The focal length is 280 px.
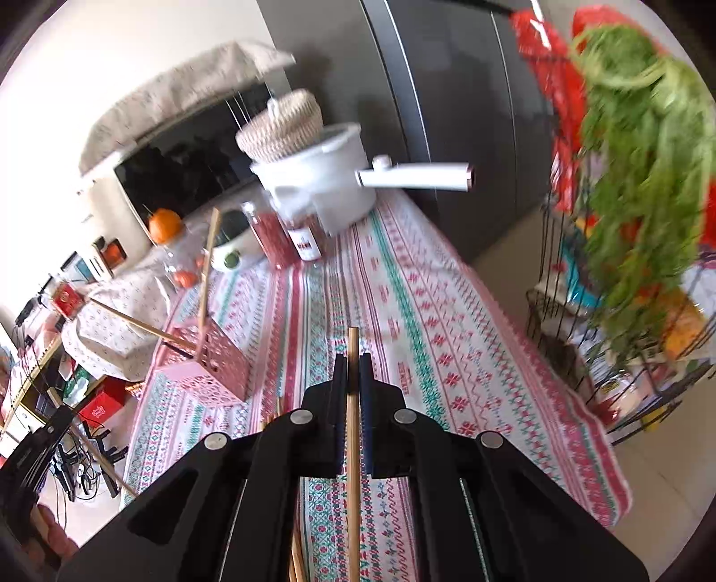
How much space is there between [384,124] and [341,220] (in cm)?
29.0

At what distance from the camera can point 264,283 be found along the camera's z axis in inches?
19.76

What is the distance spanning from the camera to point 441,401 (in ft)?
0.816

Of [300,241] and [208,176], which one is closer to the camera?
[300,241]

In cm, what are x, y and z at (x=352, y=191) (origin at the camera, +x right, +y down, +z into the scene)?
(-0.1, -19.7, 49.8)

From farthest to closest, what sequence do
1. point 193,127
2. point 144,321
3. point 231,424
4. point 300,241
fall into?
point 144,321
point 193,127
point 300,241
point 231,424

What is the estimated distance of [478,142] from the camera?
1.914 feet

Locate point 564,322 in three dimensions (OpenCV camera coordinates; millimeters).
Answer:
(296, 37, 303)

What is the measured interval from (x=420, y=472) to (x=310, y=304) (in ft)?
1.253

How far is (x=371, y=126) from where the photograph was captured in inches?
24.22

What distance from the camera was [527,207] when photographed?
2.861 ft

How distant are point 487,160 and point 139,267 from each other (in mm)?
1020

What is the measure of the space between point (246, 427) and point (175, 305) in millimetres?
413

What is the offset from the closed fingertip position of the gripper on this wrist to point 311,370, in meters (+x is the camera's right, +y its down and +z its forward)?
(-0.053, 0.055, 0.200)

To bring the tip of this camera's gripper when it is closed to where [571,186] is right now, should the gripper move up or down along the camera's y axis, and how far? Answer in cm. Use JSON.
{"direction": "up", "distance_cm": 15.4}

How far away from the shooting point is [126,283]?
58.6cm

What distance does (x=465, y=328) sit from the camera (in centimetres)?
30.4

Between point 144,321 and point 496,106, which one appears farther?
point 144,321

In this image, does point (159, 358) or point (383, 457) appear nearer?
point (383, 457)

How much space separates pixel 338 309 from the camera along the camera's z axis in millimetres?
395

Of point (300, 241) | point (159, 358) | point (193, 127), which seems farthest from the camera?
point (193, 127)

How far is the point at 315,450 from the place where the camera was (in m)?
0.067

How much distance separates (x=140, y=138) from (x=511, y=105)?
1021 millimetres

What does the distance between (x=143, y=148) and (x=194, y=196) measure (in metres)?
0.203

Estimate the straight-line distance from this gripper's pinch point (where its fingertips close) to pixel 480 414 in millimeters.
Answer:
170

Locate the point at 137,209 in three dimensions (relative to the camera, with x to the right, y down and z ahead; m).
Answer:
(-0.548, -0.220, 0.516)

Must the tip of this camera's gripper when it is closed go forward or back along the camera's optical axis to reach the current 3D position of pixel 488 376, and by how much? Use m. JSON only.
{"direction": "forward", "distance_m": 0.118}
